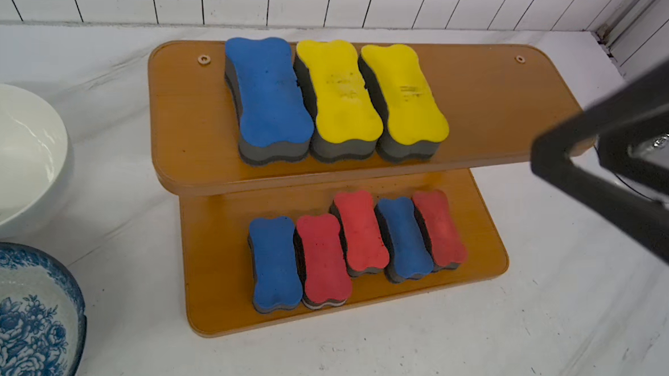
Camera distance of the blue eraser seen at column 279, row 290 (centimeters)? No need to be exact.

29

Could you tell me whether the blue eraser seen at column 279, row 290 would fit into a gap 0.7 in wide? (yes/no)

no

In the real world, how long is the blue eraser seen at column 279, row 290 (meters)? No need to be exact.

0.07

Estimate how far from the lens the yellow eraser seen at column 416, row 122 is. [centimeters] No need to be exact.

21

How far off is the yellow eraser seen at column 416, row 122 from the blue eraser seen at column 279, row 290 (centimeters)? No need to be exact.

15

